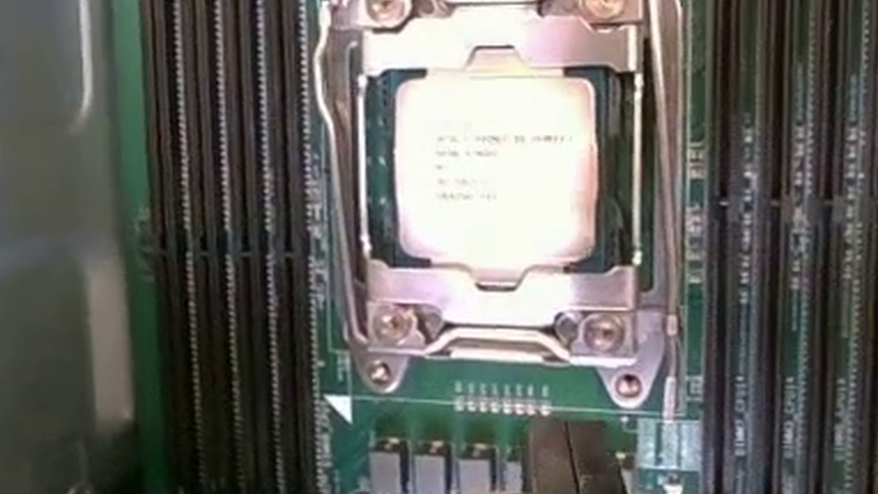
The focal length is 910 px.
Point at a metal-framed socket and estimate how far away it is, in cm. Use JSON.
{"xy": [502, 157], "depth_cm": 19.0}
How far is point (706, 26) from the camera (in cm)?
18.5
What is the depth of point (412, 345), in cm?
20.2
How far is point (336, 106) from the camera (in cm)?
20.2
